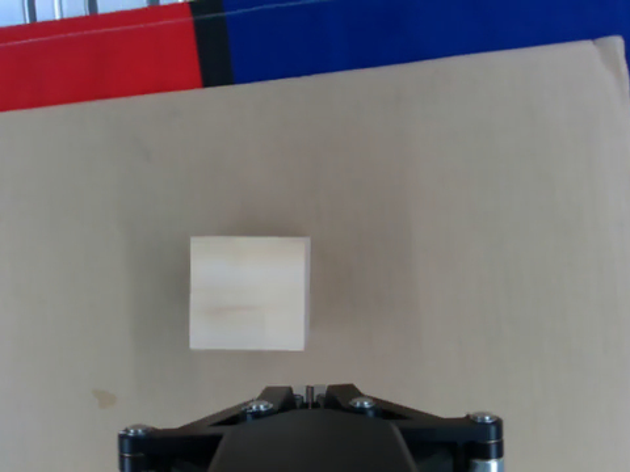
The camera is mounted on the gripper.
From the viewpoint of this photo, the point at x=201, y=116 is 36.9 centimetres away.
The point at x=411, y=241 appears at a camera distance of 36.4 centimetres.
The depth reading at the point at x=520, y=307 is 36.3 centimetres.
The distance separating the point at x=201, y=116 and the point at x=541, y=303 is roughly 23.9 centimetres.
